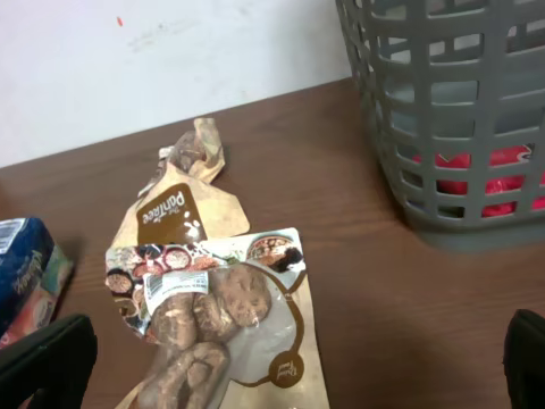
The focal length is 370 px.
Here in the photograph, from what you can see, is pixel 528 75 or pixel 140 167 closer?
pixel 528 75

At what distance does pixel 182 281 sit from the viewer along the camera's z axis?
0.258m

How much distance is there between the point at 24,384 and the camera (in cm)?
6.9

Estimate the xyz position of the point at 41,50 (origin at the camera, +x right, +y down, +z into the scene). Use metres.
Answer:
(-0.356, -0.237, 0.560)

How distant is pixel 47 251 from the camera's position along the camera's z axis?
351 mm

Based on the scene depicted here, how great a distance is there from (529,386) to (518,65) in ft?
0.481

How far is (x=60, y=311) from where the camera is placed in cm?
34.7

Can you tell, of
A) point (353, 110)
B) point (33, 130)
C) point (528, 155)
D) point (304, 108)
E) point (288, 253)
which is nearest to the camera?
point (528, 155)

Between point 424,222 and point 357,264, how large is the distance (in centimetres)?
6.3

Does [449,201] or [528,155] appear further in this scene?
[449,201]

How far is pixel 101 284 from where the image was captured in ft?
1.193

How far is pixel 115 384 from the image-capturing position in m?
0.275

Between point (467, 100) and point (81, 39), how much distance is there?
566mm

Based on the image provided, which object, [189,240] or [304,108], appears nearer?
[189,240]

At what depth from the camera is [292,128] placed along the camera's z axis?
514 millimetres

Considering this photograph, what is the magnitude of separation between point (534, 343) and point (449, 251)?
0.230 meters

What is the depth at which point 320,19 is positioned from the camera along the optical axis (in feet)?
1.792

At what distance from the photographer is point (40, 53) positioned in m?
0.563

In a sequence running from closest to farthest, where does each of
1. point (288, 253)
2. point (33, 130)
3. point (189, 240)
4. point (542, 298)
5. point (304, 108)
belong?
1. point (542, 298)
2. point (288, 253)
3. point (189, 240)
4. point (304, 108)
5. point (33, 130)

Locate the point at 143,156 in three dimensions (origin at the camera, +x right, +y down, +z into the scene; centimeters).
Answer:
(-19.8, -7.4, 56.4)

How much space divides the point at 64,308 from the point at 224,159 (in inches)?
9.37

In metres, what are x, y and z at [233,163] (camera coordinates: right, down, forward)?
(-0.051, -0.054, 0.482)

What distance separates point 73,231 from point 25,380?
431 mm
